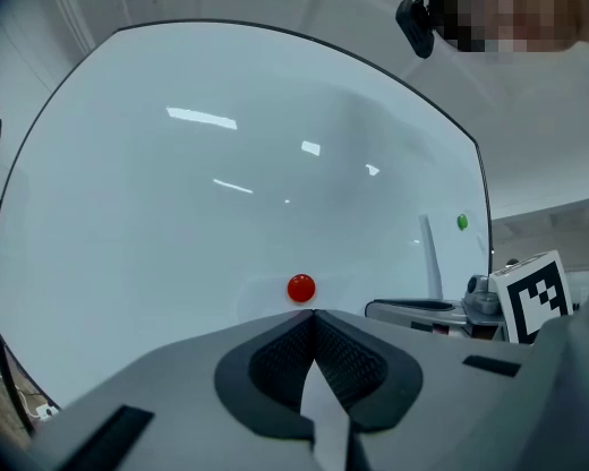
Q1. Where along the depth axis is the surface at [283, 108], counting from the camera in metres? Number only.
A1. 0.204

Q2. Determine whether the surface at [335, 71] is positioned at a distance of less than 0.4m from the camera. Reply YES or NO.
A2. YES

Q3. How far apart, point to point, are the surface at [283, 108] and the surface at [335, 71] in metres? Number only.
A3. 0.156

